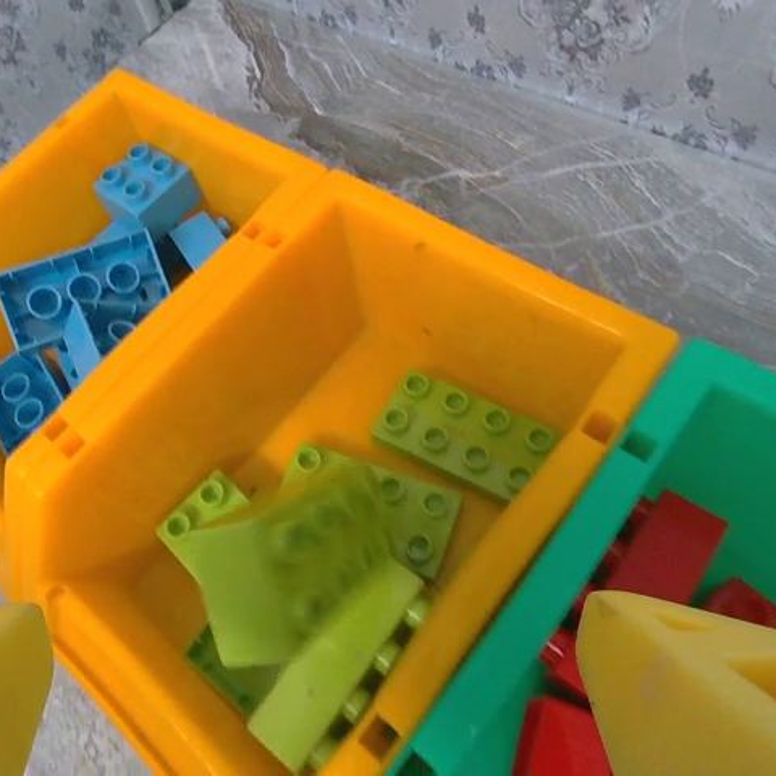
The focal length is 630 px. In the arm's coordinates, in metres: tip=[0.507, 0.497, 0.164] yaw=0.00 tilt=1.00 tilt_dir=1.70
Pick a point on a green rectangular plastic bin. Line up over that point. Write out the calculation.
Green rectangular plastic bin: at (726, 435)
Where the gripper would land: (383, 694)
Gap right in the image ≈ 0.096 m
Gap up in the image ≈ 0.053 m
Image right, in the arm's axes = (cos(yaw), sin(yaw)) = (cos(0.00), sin(0.00)) = (1.000, 0.000)
Image up, in the arm's axes = (-sin(yaw), cos(yaw)) = (0.000, 1.000)
Move = gap right * image right + gap up * image up = 0.096 * (1.000, 0.000) + 0.053 * (0.000, 1.000) = (0.096, 0.053) m
Target = tip + move = (0.507, 0.497) + (0.096, 0.053) = (0.603, 0.550) m
Length of the move = sqrt(0.096^2 + 0.053^2) = 0.110 m
Lined up before moving (within 0.02 m)? 0.110 >= 0.02, so no
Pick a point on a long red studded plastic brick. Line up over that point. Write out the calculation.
Long red studded plastic brick: at (560, 744)
Where the gripper would land: (383, 694)
Gap right in the image ≈ 0.045 m
Gap up in the image ≈ -0.014 m
Image right, in the arm's axes = (cos(yaw), sin(yaw)) = (cos(0.00), sin(0.00)) = (1.000, 0.000)
Image up, in the arm's axes = (-sin(yaw), cos(yaw)) = (0.000, 1.000)
Move = gap right * image right + gap up * image up = 0.045 * (1.000, 0.000) + (-0.014) * (0.000, 1.000) = (0.045, -0.014) m
Target = tip + move = (0.507, 0.497) + (0.045, -0.014) = (0.552, 0.483) m
Length of the move = sqrt(0.045^2 + (-0.014)^2) = 0.047 m
Lined up before moving (within 0.02 m)? 0.047 >= 0.02, so no
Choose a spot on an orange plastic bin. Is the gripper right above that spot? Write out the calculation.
Orange plastic bin: at (359, 291)
Where the gripper would land: (383, 694)
Gap right in the image ≈ 0.003 m
Gap up in the image ≈ 0.140 m
Image right, in the arm's axes = (cos(yaw), sin(yaw)) = (cos(0.00), sin(0.00)) = (1.000, 0.000)
Image up, in the arm's axes = (-sin(yaw), cos(yaw)) = (0.000, 1.000)
Move = gap right * image right + gap up * image up = 0.003 * (1.000, 0.000) + 0.140 * (0.000, 1.000) = (0.003, 0.140) m
Target = tip + move = (0.507, 0.497) + (0.003, 0.140) = (0.510, 0.637) m
Length of the move = sqrt(0.003^2 + 0.140^2) = 0.140 m
Lined up (within 0.02 m)? 0.140 >= 0.02, so no
